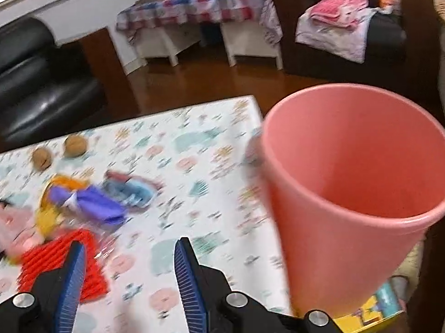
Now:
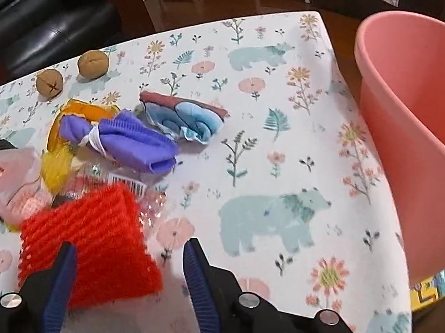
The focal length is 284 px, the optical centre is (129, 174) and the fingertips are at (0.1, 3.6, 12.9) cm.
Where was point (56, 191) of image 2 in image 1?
[45, 235]
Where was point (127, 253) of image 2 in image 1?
[90, 274]
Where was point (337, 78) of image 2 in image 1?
[250, 152]
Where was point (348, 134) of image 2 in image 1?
[247, 194]
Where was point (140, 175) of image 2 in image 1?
[100, 226]
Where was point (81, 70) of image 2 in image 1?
[66, 150]
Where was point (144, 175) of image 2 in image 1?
[103, 225]
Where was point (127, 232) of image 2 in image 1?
[91, 261]
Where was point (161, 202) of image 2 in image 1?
[114, 244]
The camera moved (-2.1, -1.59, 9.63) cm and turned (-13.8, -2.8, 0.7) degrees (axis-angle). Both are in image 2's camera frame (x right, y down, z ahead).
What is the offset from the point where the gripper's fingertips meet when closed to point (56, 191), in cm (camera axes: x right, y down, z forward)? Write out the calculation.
In image 1: (45, 235)
Lens distortion: too large to triangulate
Depth by eye ≈ 19.6 cm
Right of the camera ≈ -5.2 cm
Down from the camera ≈ 1.2 cm
From the fingertips = (right, down, depth) - fingertips = (-5.2, 1.2, 19.6) - (0.1, 3.6, 12.9) = (-5.3, -2.4, 6.7) cm
Between the fingers? no
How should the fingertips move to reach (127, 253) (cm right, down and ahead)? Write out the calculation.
In image 1: (90, 274)
Lens distortion: too large to triangulate
Depth by eye ≈ 12.8 cm
Right of the camera = (x - centre x) · depth / focal length = (127 - 129) · 12.8 / 284 = -0.1 cm
Down from the camera = (y - centre y) · depth / focal length = (253 - 174) · 12.8 / 284 = 3.6 cm
From the fingertips = (right, down, depth) - fingertips = (-0.1, 3.6, 12.8) - (0.1, 3.6, 12.9) = (-0.2, 0.0, -0.1) cm
Between the fingers? yes
